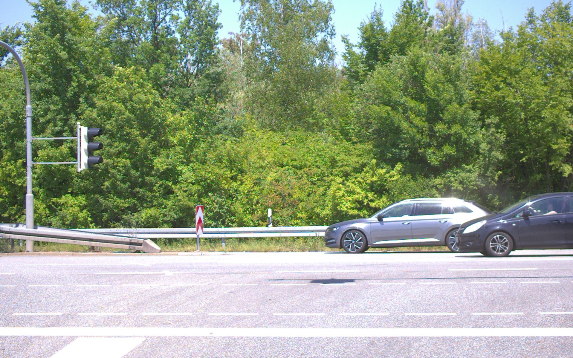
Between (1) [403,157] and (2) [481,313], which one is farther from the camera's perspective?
(1) [403,157]

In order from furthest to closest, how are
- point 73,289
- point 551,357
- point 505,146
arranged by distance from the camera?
point 505,146 → point 73,289 → point 551,357

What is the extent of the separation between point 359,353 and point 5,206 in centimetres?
3085

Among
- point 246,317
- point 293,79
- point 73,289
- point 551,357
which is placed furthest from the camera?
point 293,79

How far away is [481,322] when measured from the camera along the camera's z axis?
10.0m

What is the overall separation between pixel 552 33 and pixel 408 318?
1029 inches

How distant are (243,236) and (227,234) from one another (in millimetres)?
1616

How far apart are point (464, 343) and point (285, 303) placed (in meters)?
3.44

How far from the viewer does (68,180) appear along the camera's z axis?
121 feet

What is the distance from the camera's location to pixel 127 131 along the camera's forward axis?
35756mm

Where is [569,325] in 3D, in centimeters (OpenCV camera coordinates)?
(272, 140, 983)

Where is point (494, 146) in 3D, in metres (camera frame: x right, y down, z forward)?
(6.30, -0.97, 31.08)

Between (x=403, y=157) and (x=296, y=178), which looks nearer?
(x=403, y=157)

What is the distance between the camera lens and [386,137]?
3403 centimetres

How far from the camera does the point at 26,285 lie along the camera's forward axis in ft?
49.0

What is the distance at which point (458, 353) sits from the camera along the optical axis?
8.34 metres

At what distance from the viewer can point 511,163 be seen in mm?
32489

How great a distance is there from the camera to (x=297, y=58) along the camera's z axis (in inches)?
1721

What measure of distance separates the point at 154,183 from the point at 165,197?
113cm

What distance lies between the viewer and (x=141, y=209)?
3676 cm

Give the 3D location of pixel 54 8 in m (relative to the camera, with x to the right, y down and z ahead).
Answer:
(-8.57, -6.27, 37.84)

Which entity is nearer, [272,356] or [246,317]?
[272,356]

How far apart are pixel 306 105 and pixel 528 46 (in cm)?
1333
